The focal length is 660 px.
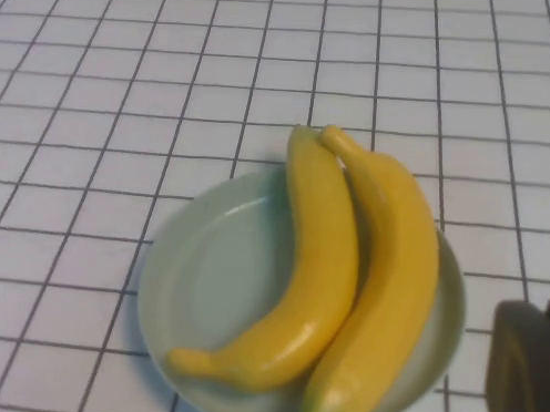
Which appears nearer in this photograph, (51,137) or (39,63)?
(51,137)

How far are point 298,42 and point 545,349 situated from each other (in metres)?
0.480

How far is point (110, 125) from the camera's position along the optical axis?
487 millimetres

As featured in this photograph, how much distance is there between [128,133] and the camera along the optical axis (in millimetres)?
482

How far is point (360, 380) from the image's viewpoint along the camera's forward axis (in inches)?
12.03

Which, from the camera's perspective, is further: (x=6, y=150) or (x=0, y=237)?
(x=6, y=150)

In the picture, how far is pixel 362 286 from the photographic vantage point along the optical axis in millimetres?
371

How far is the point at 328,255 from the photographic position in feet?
1.160

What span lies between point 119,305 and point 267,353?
0.357ft

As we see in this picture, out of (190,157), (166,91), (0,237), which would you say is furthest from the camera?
(166,91)

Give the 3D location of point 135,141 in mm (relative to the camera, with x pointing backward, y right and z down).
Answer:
(-476, -99, -46)

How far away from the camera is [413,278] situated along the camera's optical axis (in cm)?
34.1

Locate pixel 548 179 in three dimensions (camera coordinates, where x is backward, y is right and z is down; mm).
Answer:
(-448, 183, -17)

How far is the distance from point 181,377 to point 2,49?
340 millimetres

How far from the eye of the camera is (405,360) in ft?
1.067

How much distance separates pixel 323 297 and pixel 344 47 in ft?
0.900

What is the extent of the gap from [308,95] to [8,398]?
0.959 ft

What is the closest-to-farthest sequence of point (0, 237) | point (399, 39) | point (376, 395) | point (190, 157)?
point (376, 395) < point (0, 237) < point (190, 157) < point (399, 39)

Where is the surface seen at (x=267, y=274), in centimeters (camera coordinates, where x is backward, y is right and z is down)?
(-39.6, -0.4, 4.1)

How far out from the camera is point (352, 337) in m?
0.321

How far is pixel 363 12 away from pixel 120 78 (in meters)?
0.212

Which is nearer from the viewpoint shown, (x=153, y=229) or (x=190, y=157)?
(x=153, y=229)

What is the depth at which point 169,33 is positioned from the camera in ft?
1.836
